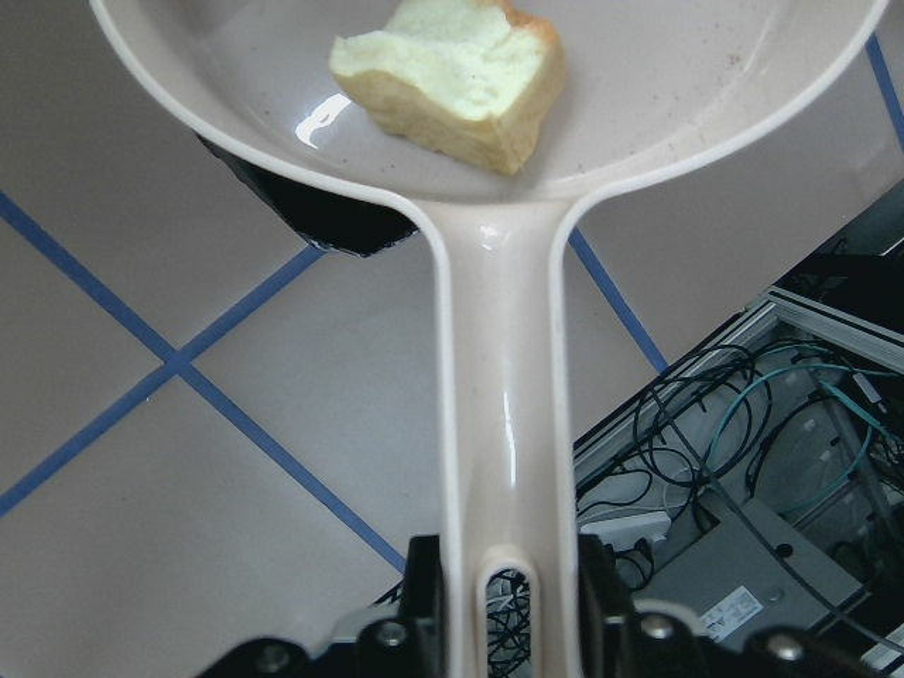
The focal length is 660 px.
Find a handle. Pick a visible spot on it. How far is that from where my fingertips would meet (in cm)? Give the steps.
Where the fingertips would meet: at (503, 575), depth ~ 16.0 cm
Handle: at (497, 253), depth ~ 16.5 cm
Forward = object depth - fingertip depth = 16.5 - 16.0 = 0.5 cm
Right of the fingertips ~ -0.1 cm
Down from the fingertips ~ -7.9 cm
Straight-line distance = sqrt(forward**2 + right**2 + down**2) = sqrt(0.5**2 + (-0.1)**2 + (-7.9)**2) = 7.9 cm
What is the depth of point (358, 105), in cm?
22.3
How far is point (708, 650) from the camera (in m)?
0.104
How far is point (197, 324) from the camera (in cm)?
40.8
